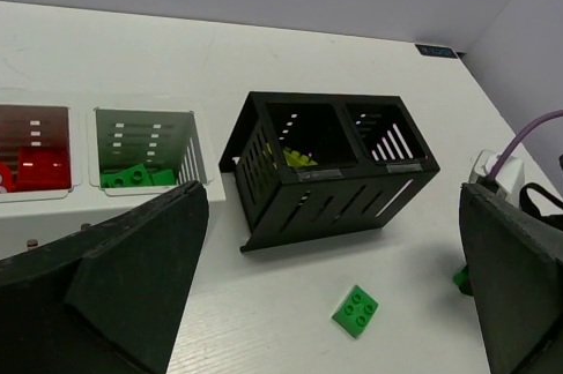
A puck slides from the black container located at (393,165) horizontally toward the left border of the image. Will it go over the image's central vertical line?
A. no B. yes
B
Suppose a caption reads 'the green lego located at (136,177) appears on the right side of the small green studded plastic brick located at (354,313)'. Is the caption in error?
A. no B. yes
B
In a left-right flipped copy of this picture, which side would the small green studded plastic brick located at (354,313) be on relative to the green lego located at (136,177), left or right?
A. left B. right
A
